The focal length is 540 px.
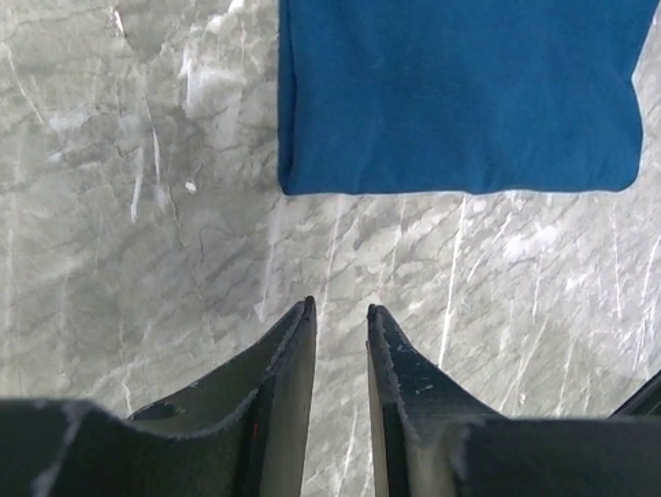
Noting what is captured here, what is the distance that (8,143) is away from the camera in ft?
0.525

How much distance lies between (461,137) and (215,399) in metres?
0.184

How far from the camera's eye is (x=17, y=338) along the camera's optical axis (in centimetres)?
17.0

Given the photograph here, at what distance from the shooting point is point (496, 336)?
0.301 m

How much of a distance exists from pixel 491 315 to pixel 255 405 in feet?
0.787

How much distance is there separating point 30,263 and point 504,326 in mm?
239

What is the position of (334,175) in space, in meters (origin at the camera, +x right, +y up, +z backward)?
(0.002, 0.028, -0.211)

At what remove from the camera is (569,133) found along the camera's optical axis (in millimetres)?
270

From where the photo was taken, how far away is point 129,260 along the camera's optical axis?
0.184m

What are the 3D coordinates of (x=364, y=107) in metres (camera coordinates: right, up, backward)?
(0.014, 0.056, -0.211)

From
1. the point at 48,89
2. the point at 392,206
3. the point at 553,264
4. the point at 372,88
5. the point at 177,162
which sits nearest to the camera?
the point at 48,89

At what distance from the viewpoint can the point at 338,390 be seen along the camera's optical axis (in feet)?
0.800

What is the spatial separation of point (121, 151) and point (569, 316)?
28.9 centimetres

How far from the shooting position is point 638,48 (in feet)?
0.984

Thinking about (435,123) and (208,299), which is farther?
(435,123)

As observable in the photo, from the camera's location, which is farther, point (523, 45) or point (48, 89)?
point (523, 45)

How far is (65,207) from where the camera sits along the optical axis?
0.171 metres

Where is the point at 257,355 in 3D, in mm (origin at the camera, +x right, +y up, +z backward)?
(-14, -20, -104)

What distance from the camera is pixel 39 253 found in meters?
0.169

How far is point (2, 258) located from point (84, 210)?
2.7 cm

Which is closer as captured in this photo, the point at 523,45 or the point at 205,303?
the point at 205,303

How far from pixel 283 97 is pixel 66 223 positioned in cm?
8.6

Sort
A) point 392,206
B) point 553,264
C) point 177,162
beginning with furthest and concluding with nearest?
point 553,264 → point 392,206 → point 177,162
